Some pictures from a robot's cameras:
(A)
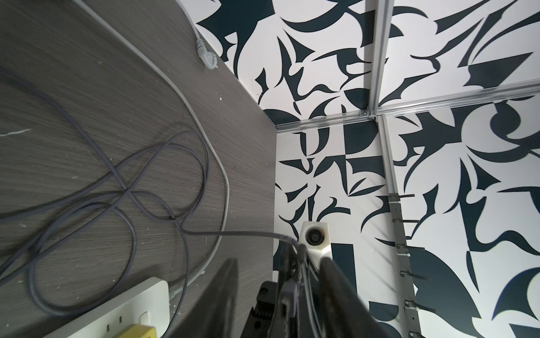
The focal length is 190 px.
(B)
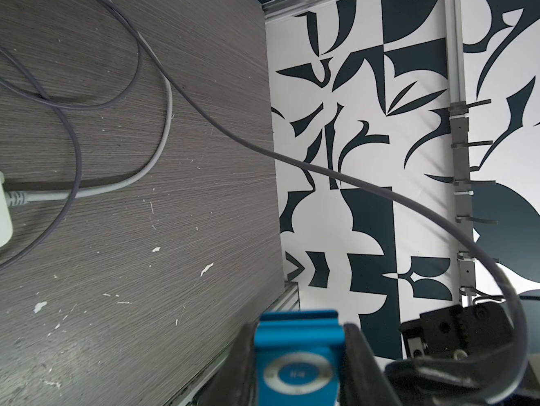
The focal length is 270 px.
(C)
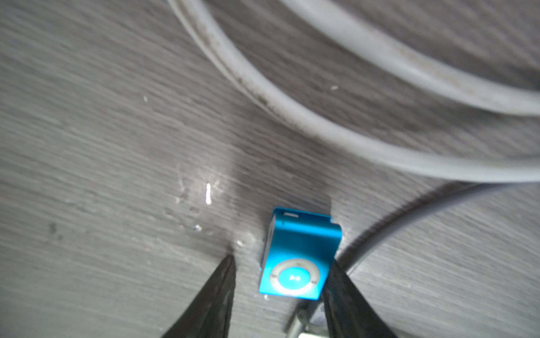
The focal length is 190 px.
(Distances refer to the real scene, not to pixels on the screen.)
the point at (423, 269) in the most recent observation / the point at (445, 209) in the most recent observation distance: 3 cm
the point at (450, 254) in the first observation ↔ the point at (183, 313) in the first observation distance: 76 cm
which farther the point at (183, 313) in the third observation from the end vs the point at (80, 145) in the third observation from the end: The point at (183, 313) in the third observation from the end
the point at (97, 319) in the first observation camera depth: 21 cm
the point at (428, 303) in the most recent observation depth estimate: 10 cm
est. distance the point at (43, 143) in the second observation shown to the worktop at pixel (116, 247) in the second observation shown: 14 cm
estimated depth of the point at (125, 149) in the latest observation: 7 cm
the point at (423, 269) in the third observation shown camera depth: 9 cm
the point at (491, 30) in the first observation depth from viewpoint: 46 cm
